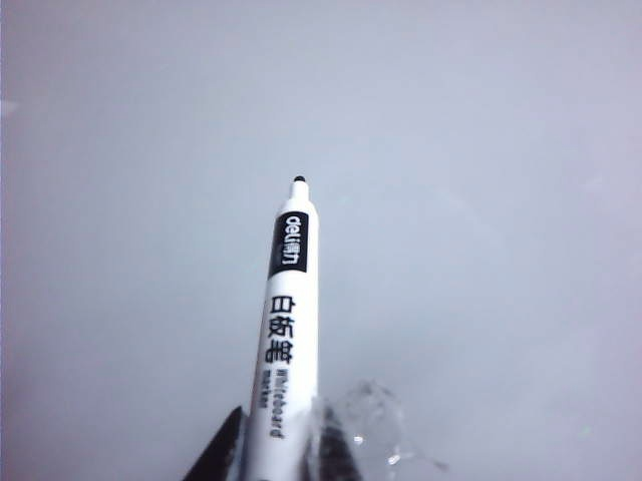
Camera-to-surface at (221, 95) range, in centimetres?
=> around 37.7 cm
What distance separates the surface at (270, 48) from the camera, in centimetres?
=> around 38.0 cm
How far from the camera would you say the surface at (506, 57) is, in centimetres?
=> around 35.5 cm
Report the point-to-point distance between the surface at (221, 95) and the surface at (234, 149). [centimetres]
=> around 5.1 cm
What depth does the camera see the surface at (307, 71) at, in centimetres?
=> around 37.0 cm
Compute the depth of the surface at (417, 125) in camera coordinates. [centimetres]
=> around 34.6 cm
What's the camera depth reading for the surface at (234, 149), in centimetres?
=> around 36.3 cm
